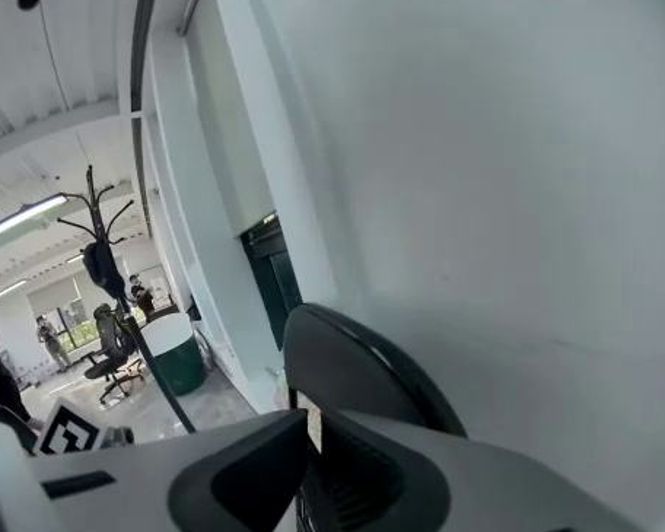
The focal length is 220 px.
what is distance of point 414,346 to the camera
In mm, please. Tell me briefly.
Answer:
Point 414,346 is at a depth of 264 millimeters.
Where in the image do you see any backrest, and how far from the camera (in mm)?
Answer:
358,366, 177 millimeters
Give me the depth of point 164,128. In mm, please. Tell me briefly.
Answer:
From where the picture was taken, point 164,128 is about 860 millimeters away.
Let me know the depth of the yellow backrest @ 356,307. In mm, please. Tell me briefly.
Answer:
I'd need a view that shows the yellow backrest, and this one doesn't.
